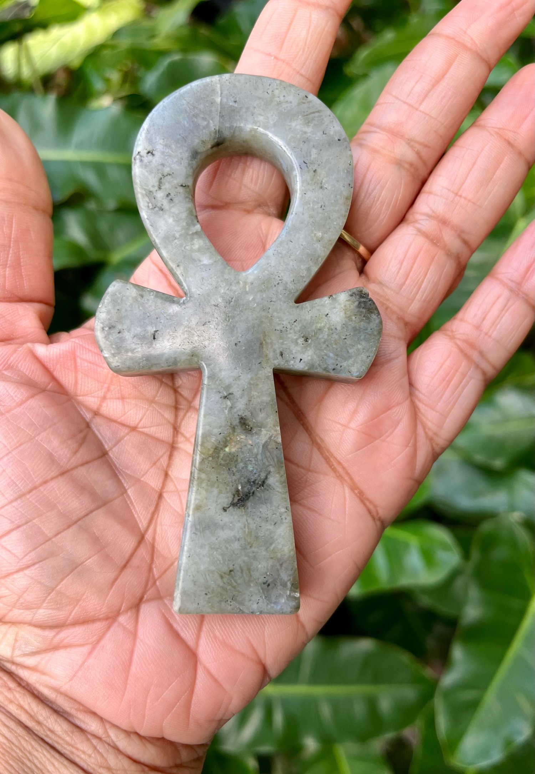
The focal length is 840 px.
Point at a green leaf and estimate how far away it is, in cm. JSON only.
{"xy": [334, 697], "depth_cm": 31.5}
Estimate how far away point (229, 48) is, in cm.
35.1
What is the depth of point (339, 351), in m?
0.240
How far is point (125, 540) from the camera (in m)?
0.236
